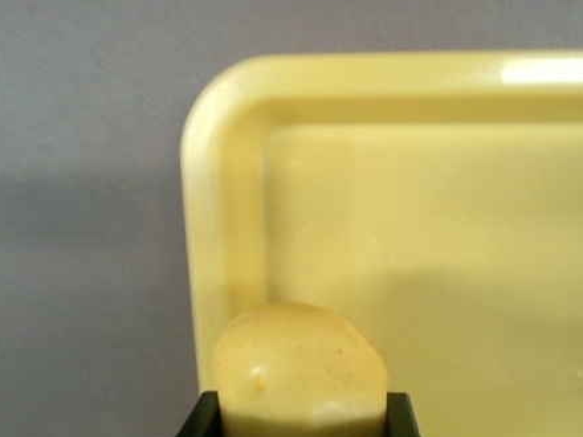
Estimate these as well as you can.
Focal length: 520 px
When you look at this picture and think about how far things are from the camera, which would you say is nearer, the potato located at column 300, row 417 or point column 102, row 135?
The closer one is the potato located at column 300, row 417.
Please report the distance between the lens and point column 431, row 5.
Around 20.0 centimetres.
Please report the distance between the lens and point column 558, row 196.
Its depth is about 20.1 centimetres.
